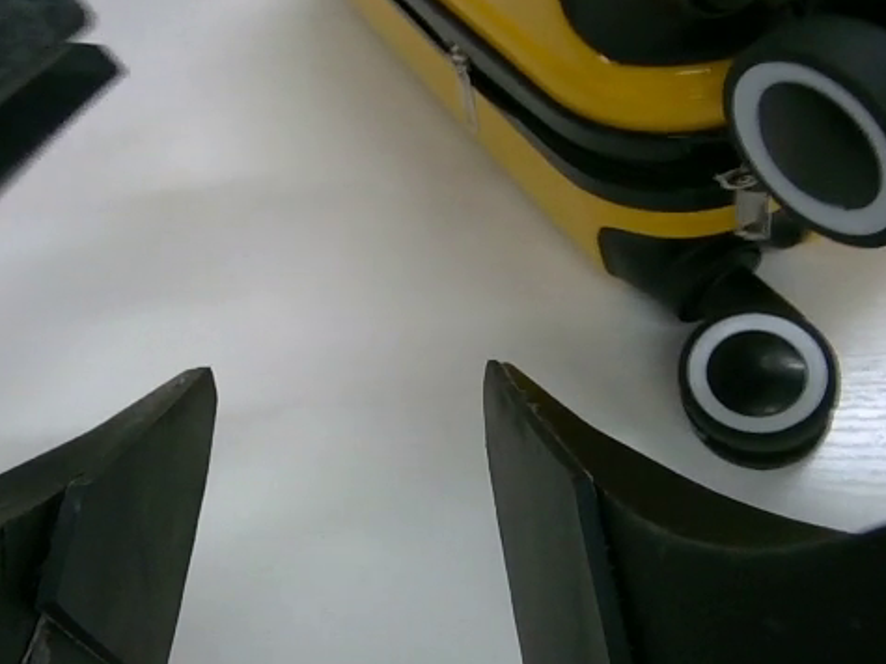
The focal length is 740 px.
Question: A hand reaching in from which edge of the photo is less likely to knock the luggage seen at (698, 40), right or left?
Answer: Left.

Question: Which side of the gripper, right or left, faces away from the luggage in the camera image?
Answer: Left.

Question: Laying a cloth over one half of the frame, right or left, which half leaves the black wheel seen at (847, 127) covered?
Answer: Right.

